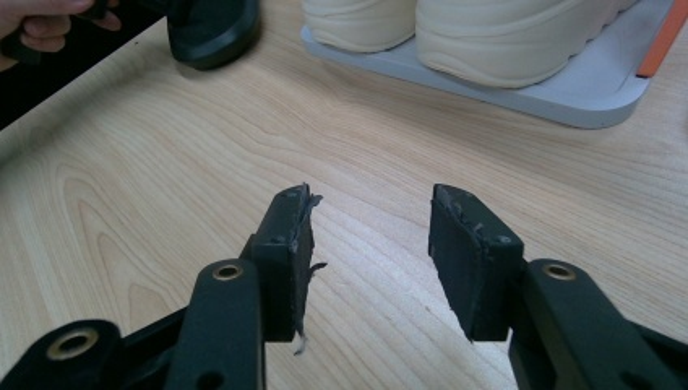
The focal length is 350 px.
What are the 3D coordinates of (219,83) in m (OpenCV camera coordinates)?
(-0.108, -0.097, 0.309)

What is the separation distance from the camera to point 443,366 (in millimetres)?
138

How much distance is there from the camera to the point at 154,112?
12.22 inches

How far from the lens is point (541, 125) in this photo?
190mm

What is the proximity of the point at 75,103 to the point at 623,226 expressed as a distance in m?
0.47

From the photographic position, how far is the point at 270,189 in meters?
0.22

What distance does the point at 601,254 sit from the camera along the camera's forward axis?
0.15 meters

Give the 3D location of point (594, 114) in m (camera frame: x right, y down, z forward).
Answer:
(0.124, -0.040, 0.173)

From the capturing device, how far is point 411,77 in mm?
236

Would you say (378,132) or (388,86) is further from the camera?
(388,86)

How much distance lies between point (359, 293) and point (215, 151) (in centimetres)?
15.5

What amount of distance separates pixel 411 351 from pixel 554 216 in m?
0.09

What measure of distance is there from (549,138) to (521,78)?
3.5 cm

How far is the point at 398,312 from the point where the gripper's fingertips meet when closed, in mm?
64

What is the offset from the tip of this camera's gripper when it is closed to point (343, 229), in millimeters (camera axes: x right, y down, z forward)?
(-9, 12, 75)

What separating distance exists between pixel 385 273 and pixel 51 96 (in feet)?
1.44

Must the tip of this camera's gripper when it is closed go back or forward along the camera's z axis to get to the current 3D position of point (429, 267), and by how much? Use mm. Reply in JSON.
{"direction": "forward", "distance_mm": 50}

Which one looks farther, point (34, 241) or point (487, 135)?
point (34, 241)

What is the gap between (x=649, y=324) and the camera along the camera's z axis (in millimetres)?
128

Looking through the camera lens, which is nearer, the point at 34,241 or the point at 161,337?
the point at 161,337

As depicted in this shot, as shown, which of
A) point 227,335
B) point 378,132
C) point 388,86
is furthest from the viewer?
point 388,86

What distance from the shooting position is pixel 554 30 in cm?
16.9

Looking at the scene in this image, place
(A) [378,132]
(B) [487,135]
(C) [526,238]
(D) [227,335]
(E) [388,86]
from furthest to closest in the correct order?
1. (E) [388,86]
2. (A) [378,132]
3. (B) [487,135]
4. (C) [526,238]
5. (D) [227,335]

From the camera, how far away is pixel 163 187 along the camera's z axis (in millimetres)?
248

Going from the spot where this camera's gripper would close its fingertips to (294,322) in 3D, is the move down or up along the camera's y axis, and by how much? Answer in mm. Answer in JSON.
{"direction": "down", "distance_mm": 21}

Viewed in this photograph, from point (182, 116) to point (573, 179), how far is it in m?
0.28

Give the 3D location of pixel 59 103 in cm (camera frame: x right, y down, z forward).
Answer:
(-30.5, -9.8, 37.6)
